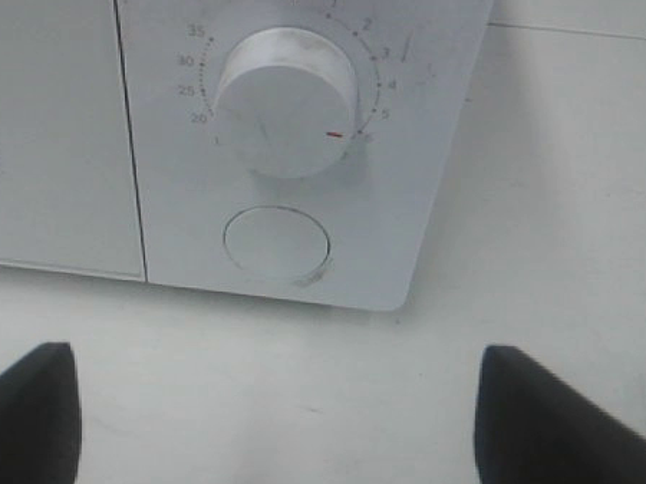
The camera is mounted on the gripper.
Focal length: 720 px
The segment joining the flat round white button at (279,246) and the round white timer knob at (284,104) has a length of 2.8 inches.
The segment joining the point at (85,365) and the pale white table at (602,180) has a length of 10.0 inches.
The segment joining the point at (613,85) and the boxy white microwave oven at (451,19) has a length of 11.2 inches.
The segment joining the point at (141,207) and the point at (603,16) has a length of 14.7 inches.
